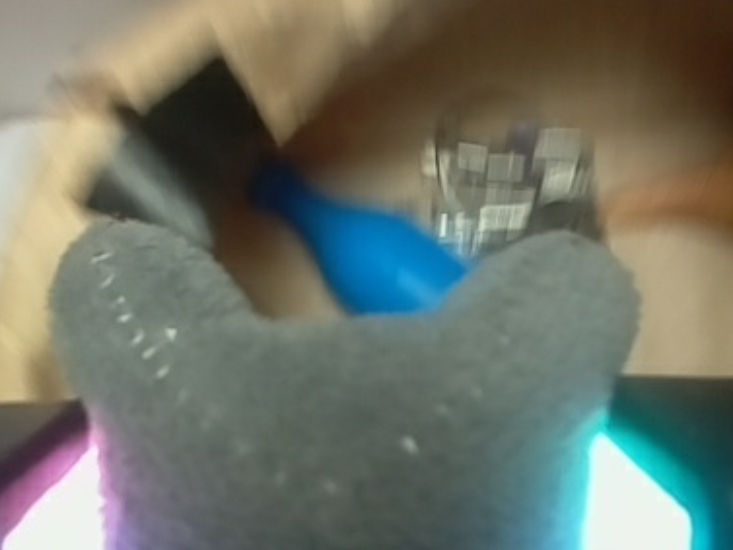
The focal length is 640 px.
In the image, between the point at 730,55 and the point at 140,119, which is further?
the point at 730,55

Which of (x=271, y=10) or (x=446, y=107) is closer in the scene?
(x=271, y=10)

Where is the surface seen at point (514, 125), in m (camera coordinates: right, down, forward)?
(0.045, -0.046, 0.196)

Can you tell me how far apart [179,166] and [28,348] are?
0.040 meters

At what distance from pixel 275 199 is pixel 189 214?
8.2 cm

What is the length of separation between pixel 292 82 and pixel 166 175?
34mm

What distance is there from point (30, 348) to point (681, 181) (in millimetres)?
179

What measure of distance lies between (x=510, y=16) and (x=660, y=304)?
9.5 centimetres

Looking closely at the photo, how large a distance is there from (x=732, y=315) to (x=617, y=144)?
0.060m

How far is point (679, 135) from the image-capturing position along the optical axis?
0.198 metres

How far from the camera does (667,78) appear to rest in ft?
0.635

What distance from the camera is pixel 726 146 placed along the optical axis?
0.626 ft

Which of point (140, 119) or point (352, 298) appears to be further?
point (352, 298)

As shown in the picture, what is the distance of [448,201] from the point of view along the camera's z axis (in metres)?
0.197

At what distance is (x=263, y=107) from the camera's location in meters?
0.124

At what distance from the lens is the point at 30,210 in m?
0.106

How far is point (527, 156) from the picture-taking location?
0.196 metres

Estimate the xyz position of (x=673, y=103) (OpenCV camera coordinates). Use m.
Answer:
(0.095, -0.052, 0.197)

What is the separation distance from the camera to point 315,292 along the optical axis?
0.644 feet

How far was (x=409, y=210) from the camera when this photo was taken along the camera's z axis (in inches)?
7.79

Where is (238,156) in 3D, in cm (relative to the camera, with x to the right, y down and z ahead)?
(-2.4, -2.2, 12.0)
